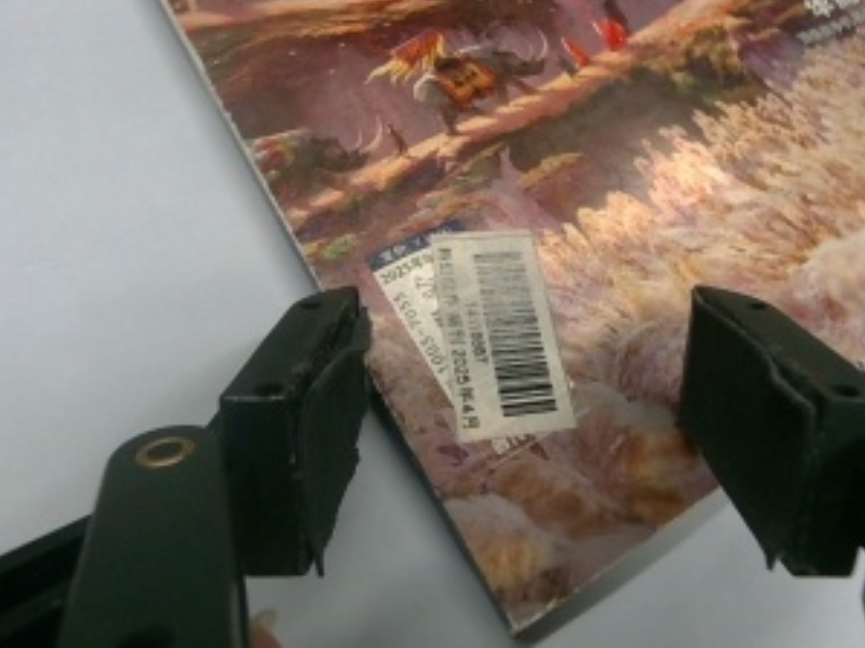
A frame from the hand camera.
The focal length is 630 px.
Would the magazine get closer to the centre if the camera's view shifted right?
yes
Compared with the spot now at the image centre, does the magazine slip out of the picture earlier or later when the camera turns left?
earlier
